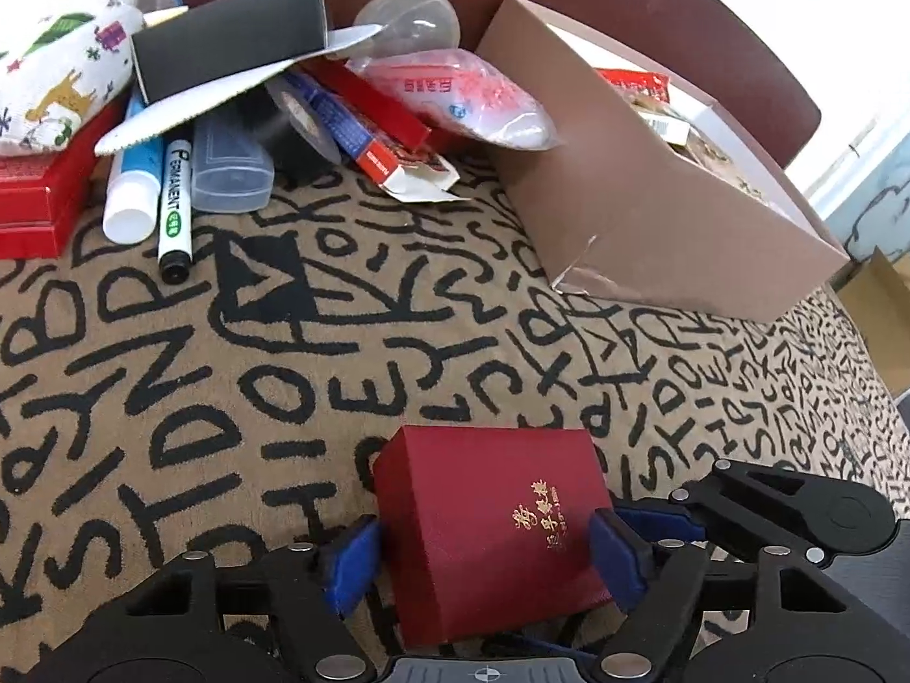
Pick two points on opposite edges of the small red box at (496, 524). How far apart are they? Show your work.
Physical span: about 6.7 cm
Edges: (483, 427), (512, 629)
Span in the image = sqrt((512 - 483)^2 + (629 - 427)^2) = 204 px
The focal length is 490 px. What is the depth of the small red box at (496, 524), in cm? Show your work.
Depth = focal length * physical span / span in the image = 490 * 6.7 / 204 = 16.1 cm
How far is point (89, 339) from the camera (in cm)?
14.7
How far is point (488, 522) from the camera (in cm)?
14.8
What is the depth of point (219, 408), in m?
0.163
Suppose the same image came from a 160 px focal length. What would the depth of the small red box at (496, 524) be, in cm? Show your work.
Depth = focal length * physical span / span in the image = 160 * 6.7 / 204 = 5.3 cm
